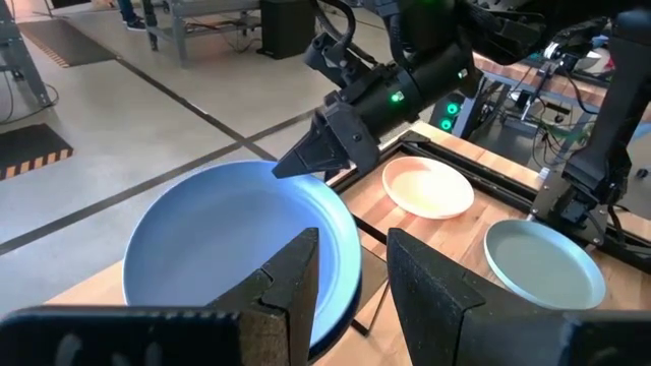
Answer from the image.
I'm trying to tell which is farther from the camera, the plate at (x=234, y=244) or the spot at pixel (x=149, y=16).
spot at pixel (x=149, y=16)

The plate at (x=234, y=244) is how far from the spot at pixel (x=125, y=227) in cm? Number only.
163.9

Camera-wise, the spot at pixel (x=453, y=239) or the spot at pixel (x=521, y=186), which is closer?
spot at pixel (x=453, y=239)

